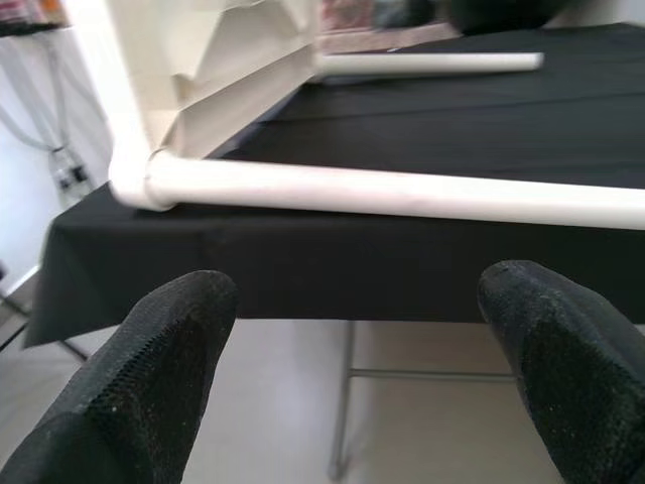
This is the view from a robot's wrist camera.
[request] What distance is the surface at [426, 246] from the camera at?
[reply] 0.282 meters.
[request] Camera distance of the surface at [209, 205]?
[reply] 0.317 meters.
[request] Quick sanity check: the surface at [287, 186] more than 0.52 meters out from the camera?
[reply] No.
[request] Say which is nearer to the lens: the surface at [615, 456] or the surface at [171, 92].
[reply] The surface at [615, 456].
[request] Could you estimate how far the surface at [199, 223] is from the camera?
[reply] 0.309 meters.
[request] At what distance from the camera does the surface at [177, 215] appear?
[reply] 0.316 meters.
